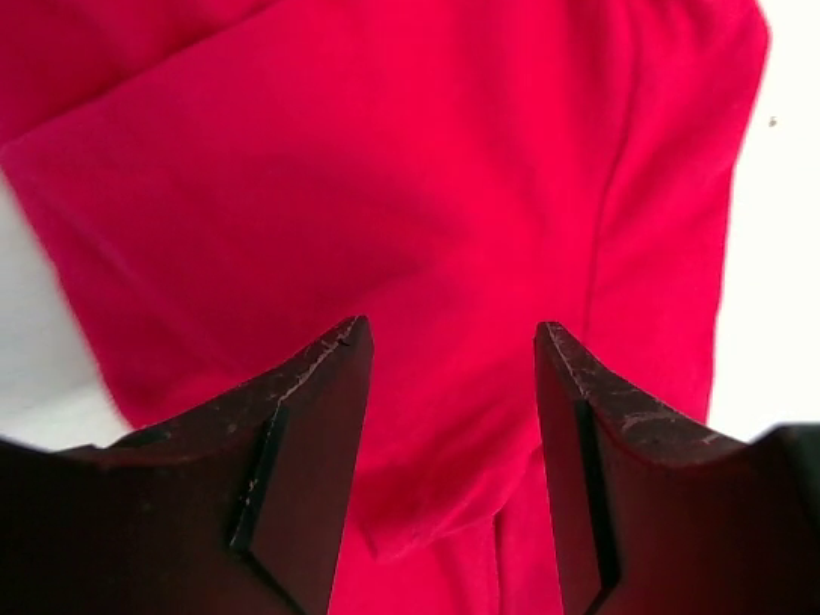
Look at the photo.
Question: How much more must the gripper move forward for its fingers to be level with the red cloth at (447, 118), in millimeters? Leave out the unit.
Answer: 58

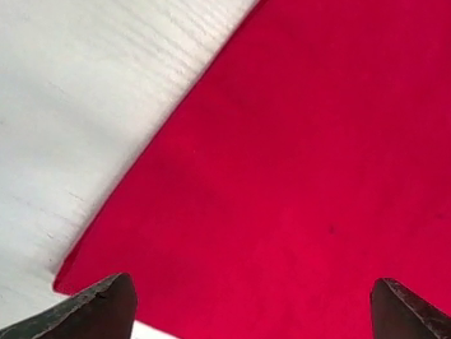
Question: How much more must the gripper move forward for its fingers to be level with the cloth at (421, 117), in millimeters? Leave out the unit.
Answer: 111

